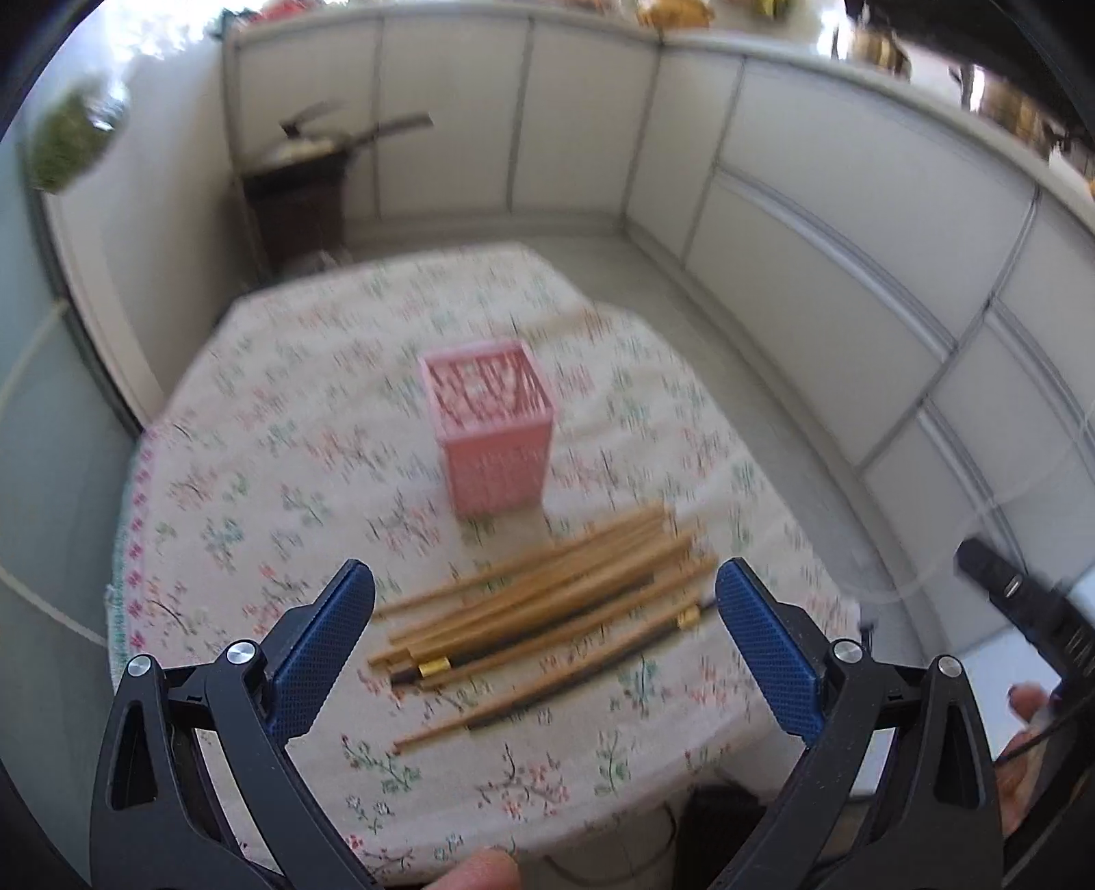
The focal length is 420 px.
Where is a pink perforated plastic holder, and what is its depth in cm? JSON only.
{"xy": [480, 452], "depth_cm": 25.3}
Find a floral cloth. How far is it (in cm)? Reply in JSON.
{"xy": [291, 455], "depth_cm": 31.7}
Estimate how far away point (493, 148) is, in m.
0.987
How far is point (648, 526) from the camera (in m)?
0.322
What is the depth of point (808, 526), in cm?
66.8
